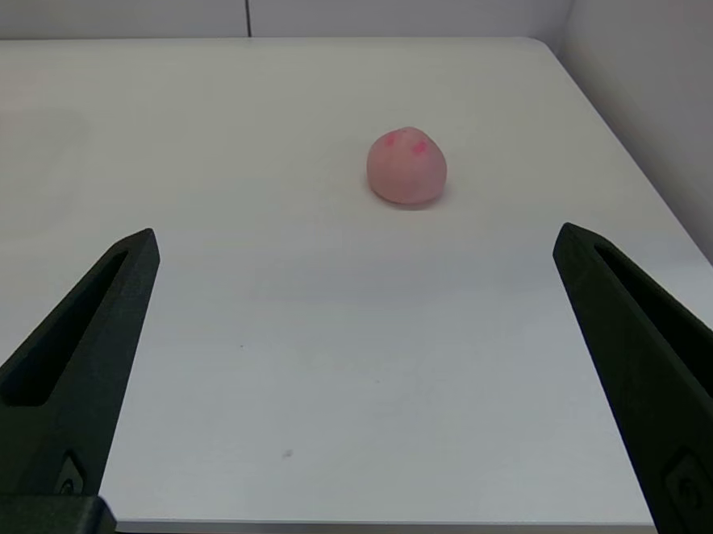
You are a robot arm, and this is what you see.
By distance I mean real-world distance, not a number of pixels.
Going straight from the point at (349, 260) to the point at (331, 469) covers 147 mm.
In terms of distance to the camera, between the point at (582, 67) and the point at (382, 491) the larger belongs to the point at (582, 67).
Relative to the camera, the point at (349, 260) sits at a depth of 355 mm.
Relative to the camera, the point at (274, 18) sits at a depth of 607 mm.
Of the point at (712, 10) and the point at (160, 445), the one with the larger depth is the point at (712, 10).
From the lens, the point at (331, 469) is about 249 mm away.
